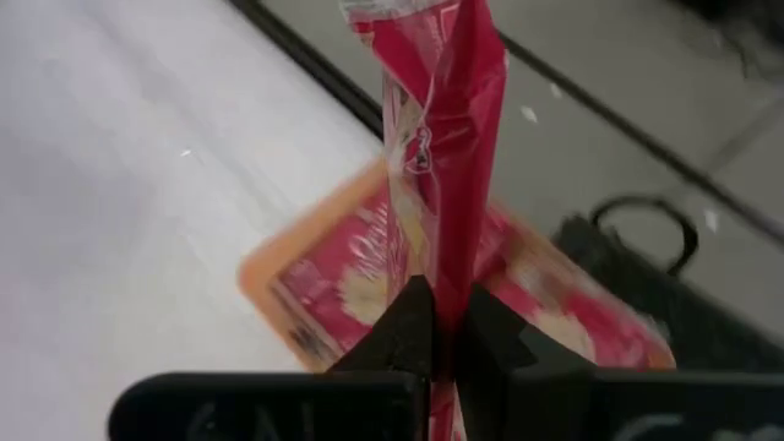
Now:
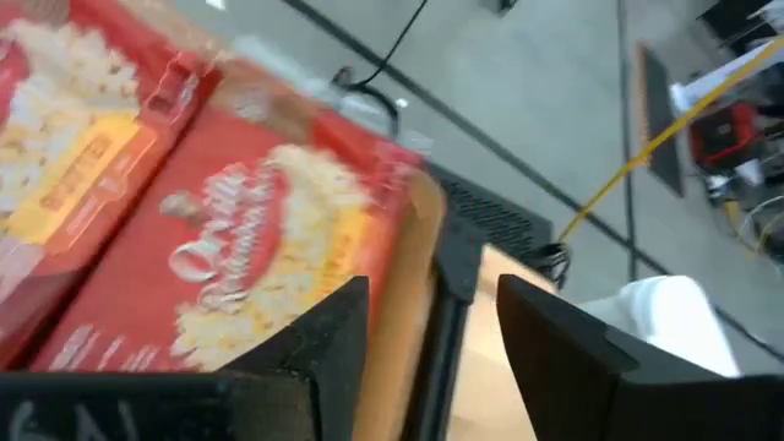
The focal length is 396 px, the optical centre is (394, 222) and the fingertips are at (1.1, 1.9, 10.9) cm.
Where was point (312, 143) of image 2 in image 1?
[563, 311]
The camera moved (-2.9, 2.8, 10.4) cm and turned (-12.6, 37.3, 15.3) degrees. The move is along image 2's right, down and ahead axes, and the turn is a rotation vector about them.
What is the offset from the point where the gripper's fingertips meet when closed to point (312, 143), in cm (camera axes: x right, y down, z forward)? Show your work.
Same point in image 1: (563, 311)
Lens distortion: small
Without the rotation = (563, 311) rotated by (12.6, -37.3, -15.3) degrees = (300, 208)
Shift in y = 208 − 143 = 65 px
Pixels from centre = 208 − 222 = -14 px
Depth = (focal length × move down − pixels from centre × move ahead) / shift = (396 × 2.8 − (-14) × 10.4) / 65 = (1108.8 − (-145.6)) / 65 = 1254.4 / 65 = 19.3 cm
Right of the camera = (x − centre x) × depth / focal length = (312 − 394) × 19.3 / 396 = -4.0 cm
Down from the camera = (y − centre y) × depth / focal length = (143 − 222) × 19.3 / 396 = -3.9 cm
From the fingertips = (right, down, depth) − fingertips = (-4.0, -3.9, 19.3) − (1.1, 1.9, 10.9) = (-5.1, -5.8, 8.4) cm
Would the fingertips close on that exact spot? no
